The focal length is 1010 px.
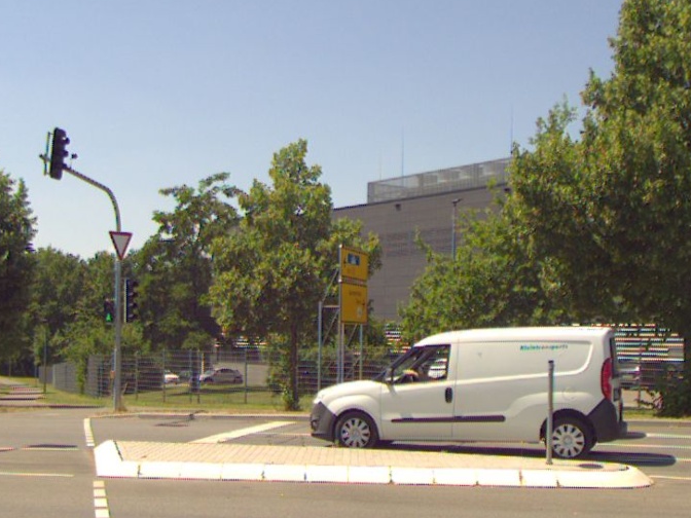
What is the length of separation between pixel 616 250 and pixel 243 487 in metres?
14.1

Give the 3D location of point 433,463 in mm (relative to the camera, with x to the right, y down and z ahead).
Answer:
(1023, 2319, 11968)

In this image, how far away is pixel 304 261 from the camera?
2779 cm

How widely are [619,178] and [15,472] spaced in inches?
589

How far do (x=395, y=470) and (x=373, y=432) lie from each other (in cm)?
333

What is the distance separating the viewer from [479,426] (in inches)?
579

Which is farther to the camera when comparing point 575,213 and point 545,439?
point 575,213

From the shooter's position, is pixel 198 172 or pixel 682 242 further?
pixel 198 172

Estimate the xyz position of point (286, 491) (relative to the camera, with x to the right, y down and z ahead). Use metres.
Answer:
(-0.62, 2.31, 10.28)

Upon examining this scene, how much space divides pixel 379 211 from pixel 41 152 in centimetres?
5232

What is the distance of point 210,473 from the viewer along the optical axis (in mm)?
11728

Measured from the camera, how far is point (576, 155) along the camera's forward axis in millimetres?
22610

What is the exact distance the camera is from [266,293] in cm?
2918

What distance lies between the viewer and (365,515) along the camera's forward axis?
30.0 feet

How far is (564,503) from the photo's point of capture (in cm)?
999

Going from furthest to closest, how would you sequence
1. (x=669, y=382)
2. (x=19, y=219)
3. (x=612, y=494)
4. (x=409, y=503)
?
1. (x=19, y=219)
2. (x=669, y=382)
3. (x=612, y=494)
4. (x=409, y=503)

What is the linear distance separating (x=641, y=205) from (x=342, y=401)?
9.28 meters

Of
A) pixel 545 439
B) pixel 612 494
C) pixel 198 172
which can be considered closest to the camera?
pixel 612 494

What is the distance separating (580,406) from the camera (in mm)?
14319

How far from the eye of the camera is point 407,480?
38.0 feet

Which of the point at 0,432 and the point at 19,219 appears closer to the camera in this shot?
the point at 0,432

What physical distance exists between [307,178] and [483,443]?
16.3m

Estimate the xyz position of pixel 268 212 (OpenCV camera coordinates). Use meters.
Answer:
(-2.21, -1.24, 28.65)
